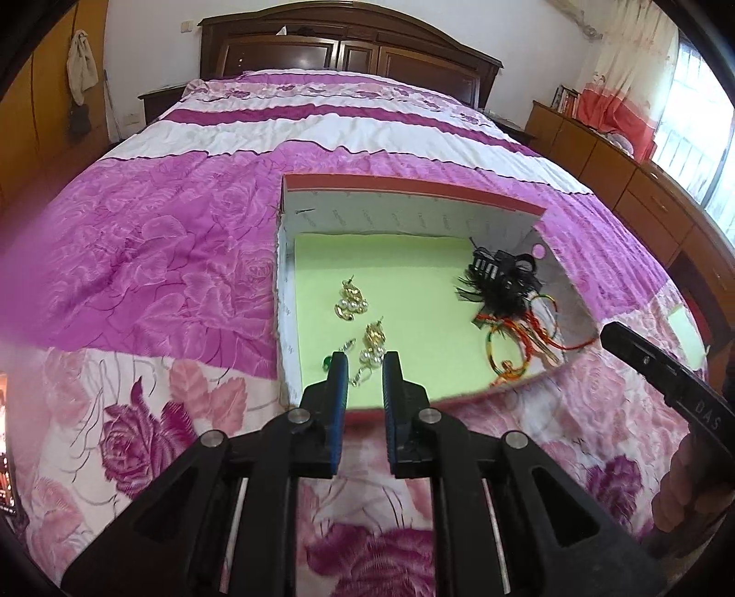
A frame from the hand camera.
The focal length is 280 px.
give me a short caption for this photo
box of accessories on a floral bed
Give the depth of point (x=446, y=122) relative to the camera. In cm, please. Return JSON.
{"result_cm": 87.8}
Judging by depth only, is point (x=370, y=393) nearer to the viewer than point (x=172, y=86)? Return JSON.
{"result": true}
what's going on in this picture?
a gripper is held over an open box of jewelry, colorful cords and a black hair clip, sitting on a bed with purple and white floral bedding.
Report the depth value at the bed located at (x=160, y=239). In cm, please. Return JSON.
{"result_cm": 22.5}
